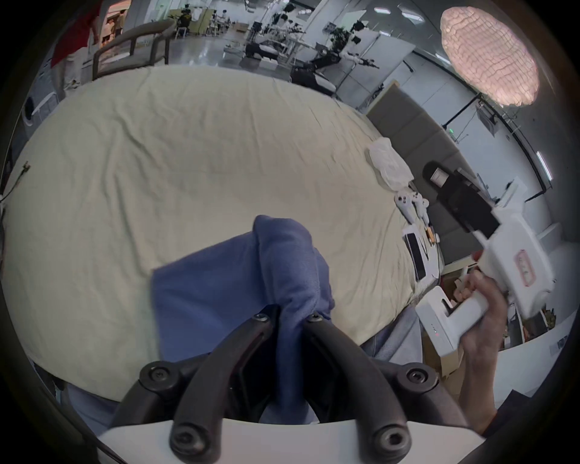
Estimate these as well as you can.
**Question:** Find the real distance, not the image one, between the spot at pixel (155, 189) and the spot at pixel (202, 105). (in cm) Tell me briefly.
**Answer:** Roughly 31.1 cm in a straight line.

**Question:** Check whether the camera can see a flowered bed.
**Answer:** No.

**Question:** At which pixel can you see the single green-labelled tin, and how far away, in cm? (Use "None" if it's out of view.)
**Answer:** None

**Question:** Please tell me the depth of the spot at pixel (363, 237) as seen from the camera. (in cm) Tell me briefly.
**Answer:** 38.8 cm.

